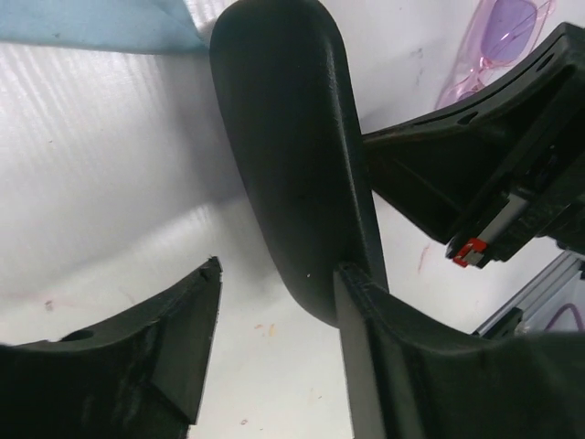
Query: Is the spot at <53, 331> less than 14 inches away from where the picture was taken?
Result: Yes.
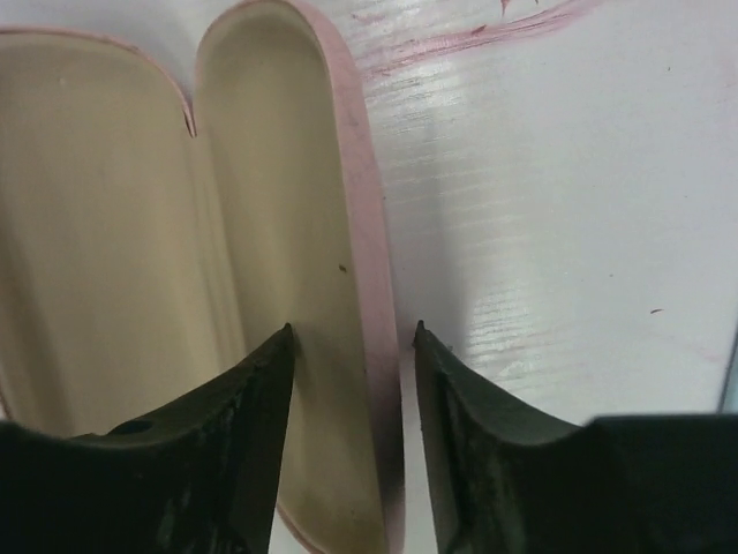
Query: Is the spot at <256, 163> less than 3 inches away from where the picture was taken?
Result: No.
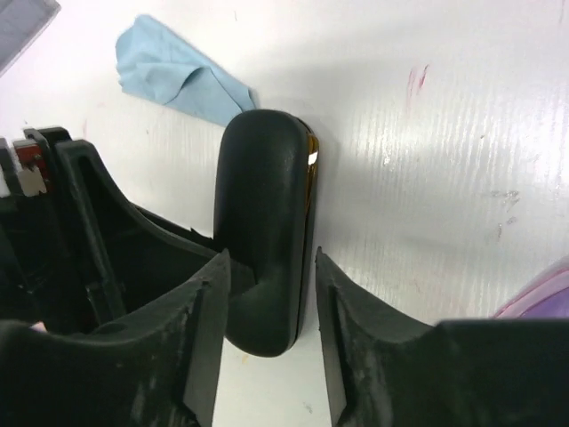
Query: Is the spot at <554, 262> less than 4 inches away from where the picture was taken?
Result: No.
